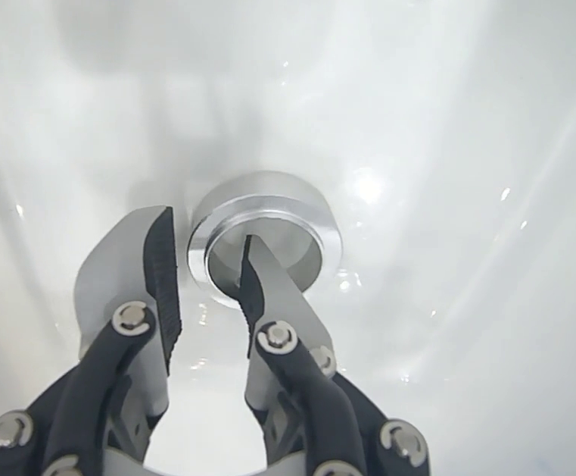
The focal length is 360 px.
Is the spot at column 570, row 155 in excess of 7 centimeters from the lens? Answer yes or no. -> Yes
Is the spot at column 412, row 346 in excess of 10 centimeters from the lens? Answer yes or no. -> Yes
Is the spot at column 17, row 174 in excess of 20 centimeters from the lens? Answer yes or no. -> No
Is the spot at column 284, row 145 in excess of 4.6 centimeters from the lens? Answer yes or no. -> Yes
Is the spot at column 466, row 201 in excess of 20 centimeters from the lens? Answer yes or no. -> No
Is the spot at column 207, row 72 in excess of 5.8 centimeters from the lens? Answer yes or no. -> Yes
